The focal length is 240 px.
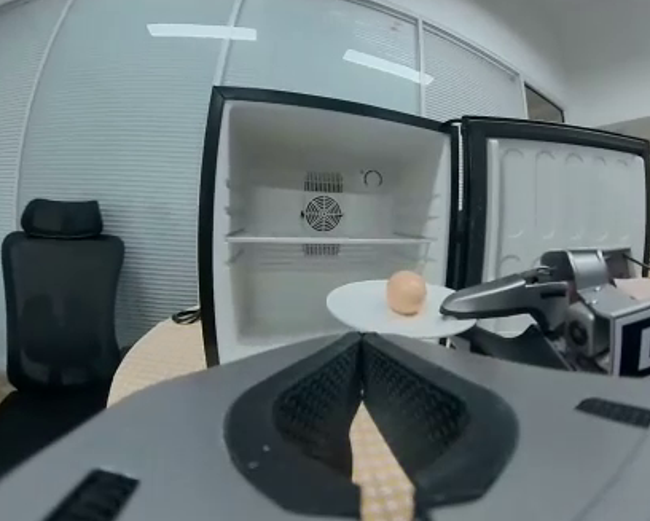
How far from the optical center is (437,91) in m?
1.154

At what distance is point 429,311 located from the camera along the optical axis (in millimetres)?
229

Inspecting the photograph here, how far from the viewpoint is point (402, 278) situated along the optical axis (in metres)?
0.239

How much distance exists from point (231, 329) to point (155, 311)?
2.987ft

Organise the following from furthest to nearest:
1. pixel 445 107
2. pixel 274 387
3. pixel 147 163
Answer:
pixel 445 107 > pixel 147 163 > pixel 274 387

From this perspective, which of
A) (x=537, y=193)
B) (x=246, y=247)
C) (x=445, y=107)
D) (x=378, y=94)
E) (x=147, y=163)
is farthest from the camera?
(x=445, y=107)

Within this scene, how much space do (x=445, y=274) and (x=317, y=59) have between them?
4.007 ft

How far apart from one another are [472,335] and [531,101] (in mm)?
2674

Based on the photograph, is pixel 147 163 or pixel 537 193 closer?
pixel 537 193

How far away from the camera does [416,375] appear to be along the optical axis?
7.7 centimetres

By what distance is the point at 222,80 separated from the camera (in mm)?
898

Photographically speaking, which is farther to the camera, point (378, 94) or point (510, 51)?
point (510, 51)

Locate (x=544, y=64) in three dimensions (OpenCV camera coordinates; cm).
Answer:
(222.5, -193.0, 133.8)

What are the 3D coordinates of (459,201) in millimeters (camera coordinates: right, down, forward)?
(223, -93, 353)

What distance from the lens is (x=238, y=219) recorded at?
0.418 metres

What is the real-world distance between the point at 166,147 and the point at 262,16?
835 mm

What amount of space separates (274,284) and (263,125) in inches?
13.47

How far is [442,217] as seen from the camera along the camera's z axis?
1.277 feet

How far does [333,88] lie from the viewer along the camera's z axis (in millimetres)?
1020

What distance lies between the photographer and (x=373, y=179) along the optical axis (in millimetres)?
554

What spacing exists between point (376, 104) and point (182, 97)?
97.3cm

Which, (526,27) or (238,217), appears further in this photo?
(526,27)

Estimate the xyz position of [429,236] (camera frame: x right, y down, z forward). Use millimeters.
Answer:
(197, -42, 427)
